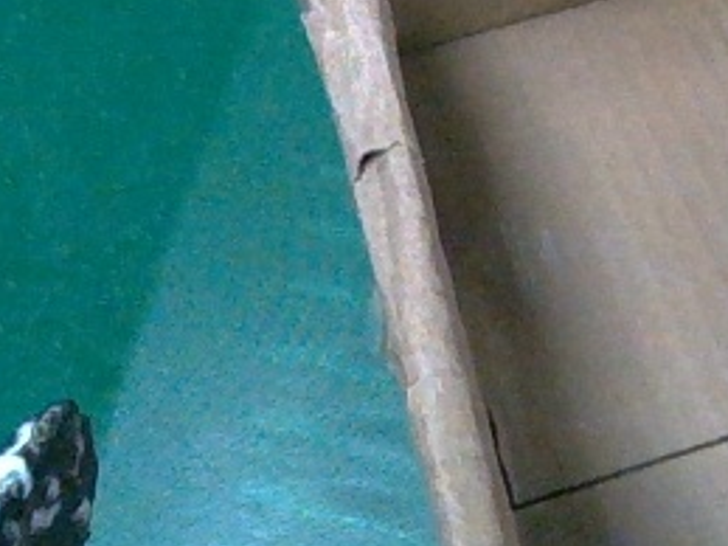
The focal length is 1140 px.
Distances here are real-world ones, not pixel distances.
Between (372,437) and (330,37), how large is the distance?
7.74 inches

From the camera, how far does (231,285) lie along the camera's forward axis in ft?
1.110

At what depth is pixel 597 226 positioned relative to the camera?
1.043 ft

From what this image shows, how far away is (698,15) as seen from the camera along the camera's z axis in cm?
34.3

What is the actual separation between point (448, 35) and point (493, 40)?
1.5cm

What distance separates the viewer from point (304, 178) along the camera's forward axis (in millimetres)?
350

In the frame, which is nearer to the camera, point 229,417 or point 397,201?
point 397,201

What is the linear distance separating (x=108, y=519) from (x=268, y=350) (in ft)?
0.200

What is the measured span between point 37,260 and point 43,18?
97mm

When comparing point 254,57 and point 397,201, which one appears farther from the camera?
point 254,57

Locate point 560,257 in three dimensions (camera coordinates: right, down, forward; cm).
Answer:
(5.6, -0.5, 31.6)

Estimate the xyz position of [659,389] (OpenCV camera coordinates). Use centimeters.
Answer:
(7.8, 3.1, 29.4)

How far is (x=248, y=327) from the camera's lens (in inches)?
13.03

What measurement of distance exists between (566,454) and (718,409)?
4.1 centimetres

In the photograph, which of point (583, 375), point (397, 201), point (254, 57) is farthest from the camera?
point (254, 57)

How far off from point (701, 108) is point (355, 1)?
0.747 ft

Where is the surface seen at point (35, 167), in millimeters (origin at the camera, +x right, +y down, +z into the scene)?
(-104, -34, 371)

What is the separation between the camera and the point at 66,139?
1.225 ft

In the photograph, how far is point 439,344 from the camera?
10.5 centimetres

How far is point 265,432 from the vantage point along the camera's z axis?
31.6cm

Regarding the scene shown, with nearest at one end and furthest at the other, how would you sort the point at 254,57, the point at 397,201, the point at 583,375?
the point at 397,201
the point at 583,375
the point at 254,57

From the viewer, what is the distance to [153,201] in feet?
1.169
